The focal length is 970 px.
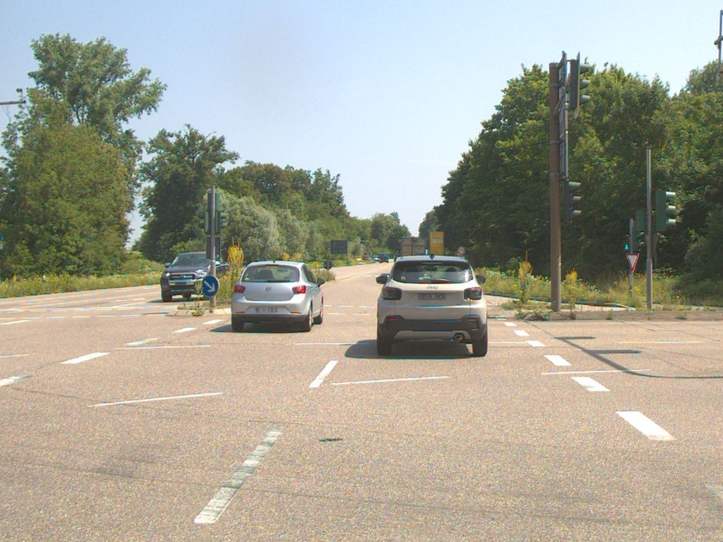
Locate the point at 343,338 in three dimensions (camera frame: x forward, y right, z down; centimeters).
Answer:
(1886, -33, 125)

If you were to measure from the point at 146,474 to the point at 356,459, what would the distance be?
1.51 metres

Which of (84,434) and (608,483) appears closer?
(608,483)

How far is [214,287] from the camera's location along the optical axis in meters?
28.2

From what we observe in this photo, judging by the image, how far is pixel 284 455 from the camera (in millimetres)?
7595

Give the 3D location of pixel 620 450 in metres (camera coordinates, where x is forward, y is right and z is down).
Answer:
(7.56, 2.05, 1.36)

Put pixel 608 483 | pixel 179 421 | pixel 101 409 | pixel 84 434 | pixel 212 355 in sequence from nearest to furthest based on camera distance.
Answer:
pixel 608 483 < pixel 84 434 < pixel 179 421 < pixel 101 409 < pixel 212 355

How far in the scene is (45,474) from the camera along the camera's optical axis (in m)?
7.09

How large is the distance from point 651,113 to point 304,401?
4252 cm

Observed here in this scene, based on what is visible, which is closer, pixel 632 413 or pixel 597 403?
pixel 632 413

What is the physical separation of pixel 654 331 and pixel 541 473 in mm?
14752

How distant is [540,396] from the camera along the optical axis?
416 inches

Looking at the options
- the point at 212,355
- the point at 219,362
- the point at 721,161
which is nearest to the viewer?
the point at 219,362

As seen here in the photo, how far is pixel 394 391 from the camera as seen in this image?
11.1 metres

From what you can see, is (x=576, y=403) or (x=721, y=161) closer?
(x=576, y=403)

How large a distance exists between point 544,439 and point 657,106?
4319 cm

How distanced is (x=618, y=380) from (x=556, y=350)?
4128mm

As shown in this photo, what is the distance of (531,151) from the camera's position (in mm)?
58492

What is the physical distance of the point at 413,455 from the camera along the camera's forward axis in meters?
7.55

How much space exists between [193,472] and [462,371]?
21.6 feet

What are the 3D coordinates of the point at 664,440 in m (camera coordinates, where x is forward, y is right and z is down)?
(7.90, 2.51, 1.34)

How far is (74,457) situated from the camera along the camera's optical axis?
24.8 feet

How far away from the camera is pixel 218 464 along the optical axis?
23.9 ft
